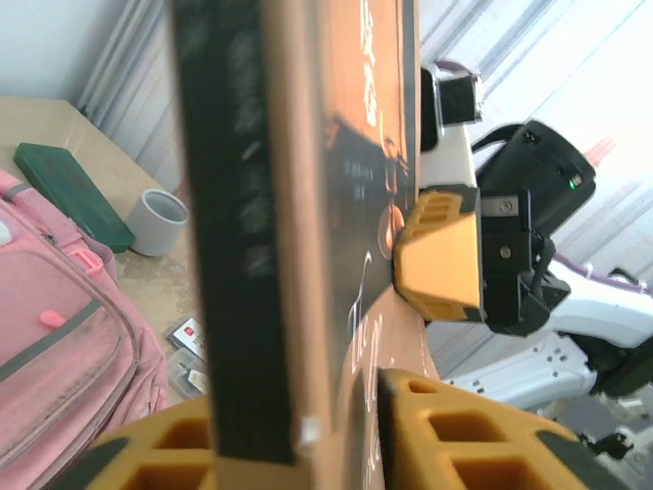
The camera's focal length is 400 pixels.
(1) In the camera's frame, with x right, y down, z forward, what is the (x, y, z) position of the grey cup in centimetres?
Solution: (-23.2, -3.7, 56.0)
